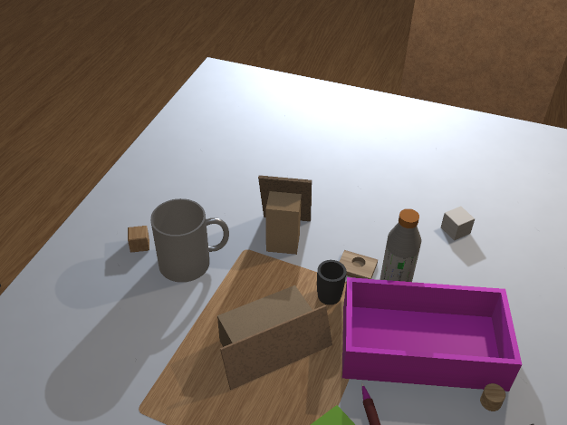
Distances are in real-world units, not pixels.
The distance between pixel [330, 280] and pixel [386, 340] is 13cm.
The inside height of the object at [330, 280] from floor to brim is 6cm.
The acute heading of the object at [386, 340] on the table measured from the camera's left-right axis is 5 deg.
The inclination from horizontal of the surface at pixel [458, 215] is 0 deg.
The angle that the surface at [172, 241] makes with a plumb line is 0 deg.
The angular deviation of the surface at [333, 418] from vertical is 90 deg.
